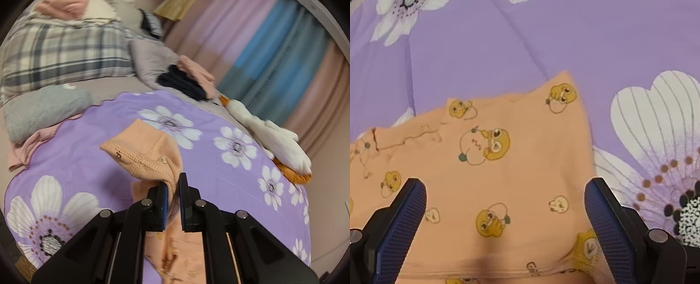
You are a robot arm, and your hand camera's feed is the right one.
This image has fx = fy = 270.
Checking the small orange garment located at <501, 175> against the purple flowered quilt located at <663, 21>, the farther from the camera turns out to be the purple flowered quilt.
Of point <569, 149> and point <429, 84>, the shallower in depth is point <569, 149>.
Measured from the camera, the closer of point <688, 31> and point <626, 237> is point <626, 237>.
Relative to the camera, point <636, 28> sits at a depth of 26.6 cm.
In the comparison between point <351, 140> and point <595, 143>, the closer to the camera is point <595, 143>.
